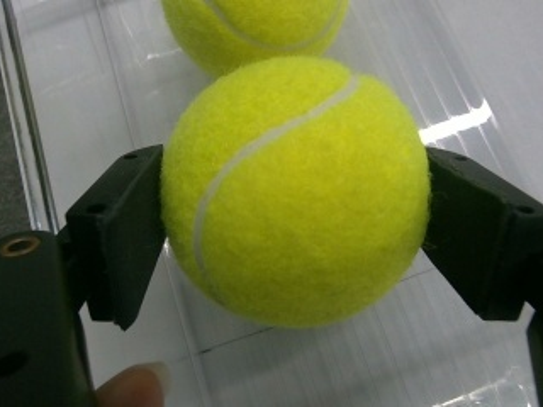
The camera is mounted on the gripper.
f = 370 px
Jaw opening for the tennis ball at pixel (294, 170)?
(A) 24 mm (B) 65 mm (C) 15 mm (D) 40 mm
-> (B) 65 mm
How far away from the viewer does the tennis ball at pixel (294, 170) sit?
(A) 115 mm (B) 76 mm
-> (B) 76 mm
